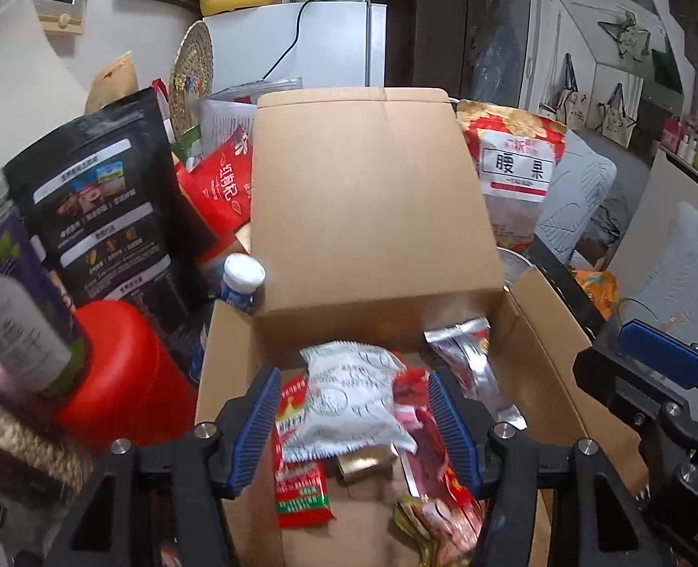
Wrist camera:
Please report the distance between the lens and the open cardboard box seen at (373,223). 0.264 m
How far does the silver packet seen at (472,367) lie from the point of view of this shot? 0.241 m
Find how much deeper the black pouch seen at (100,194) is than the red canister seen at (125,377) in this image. 0.028 m
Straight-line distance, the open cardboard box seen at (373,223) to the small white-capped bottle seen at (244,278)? 0.120 m
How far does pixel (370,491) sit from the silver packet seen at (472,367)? 0.137 m
